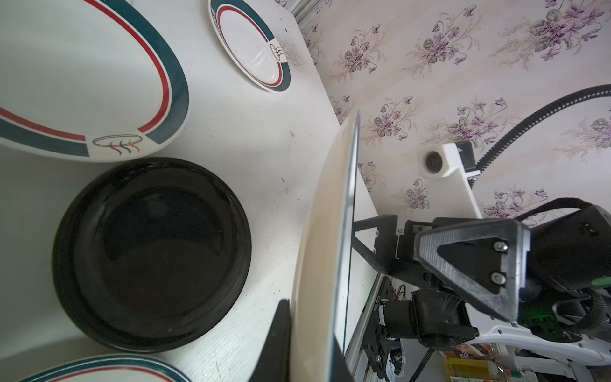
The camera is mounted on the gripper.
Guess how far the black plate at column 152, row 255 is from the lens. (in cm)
18.1 centimeters.

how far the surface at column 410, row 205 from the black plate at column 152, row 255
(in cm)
69.1 centimeters.

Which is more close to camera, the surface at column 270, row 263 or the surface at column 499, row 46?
The surface at column 270, row 263.

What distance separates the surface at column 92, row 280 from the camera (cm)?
14.3 centimeters.

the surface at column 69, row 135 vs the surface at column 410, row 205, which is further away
The surface at column 410, row 205.

